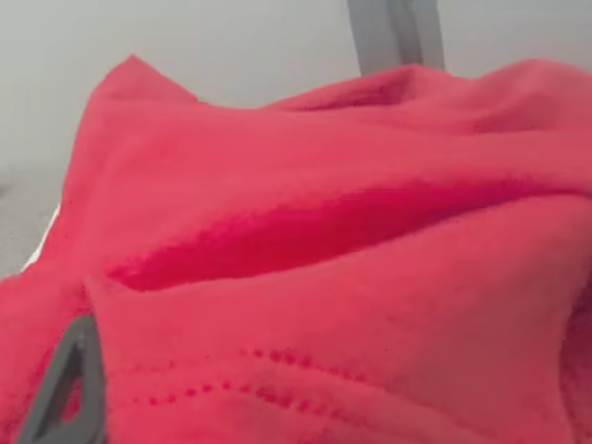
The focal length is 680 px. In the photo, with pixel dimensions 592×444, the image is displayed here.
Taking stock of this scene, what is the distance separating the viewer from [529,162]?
130mm

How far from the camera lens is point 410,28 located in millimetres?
635

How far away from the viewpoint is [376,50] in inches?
25.60

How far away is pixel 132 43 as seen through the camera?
0.698 meters

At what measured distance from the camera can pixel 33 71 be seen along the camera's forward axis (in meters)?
0.756

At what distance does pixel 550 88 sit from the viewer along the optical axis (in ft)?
0.531

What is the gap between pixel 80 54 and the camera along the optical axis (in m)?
0.725

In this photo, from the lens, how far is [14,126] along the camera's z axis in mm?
822

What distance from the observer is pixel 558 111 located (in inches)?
6.28
